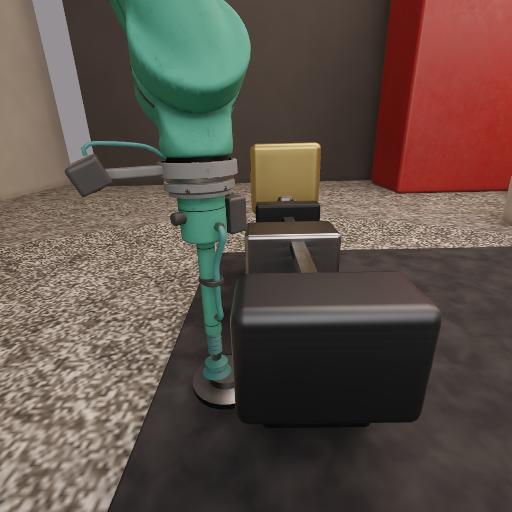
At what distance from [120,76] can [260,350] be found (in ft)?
7.79

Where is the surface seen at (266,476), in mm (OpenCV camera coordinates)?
(10, 209, 290)

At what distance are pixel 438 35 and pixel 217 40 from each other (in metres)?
1.74

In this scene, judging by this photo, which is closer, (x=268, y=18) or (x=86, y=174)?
(x=86, y=174)

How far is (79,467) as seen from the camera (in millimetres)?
316

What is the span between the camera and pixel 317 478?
0.943 ft

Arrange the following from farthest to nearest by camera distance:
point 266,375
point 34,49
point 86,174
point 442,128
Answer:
1. point 34,49
2. point 442,128
3. point 266,375
4. point 86,174

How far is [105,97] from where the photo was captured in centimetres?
207.4

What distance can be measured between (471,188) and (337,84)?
106.3cm

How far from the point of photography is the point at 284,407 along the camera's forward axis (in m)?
0.25

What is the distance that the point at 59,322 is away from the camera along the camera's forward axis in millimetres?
572

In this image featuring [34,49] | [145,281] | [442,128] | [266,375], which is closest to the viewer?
[266,375]

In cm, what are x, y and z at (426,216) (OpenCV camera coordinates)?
(68.7, -15.9, 123.4)

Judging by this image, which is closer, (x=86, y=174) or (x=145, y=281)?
(x=86, y=174)

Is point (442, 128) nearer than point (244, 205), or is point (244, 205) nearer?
point (244, 205)

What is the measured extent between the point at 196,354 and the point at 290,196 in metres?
0.42

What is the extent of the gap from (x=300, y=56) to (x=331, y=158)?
2.230 ft

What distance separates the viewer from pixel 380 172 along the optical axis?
1.92 m

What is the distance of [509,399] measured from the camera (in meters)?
0.37

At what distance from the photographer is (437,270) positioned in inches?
28.18

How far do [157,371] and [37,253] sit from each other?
2.418 feet

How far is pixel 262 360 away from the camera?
23.4cm

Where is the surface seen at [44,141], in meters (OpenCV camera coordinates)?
(-1.523, -0.824, 2.205)
